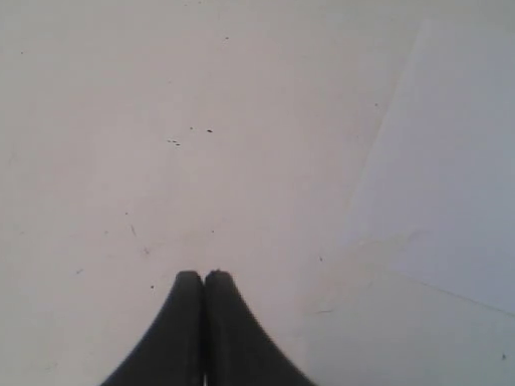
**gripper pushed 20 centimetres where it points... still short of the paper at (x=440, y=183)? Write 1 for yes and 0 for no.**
0

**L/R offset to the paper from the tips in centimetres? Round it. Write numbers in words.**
thirteen centimetres to the right

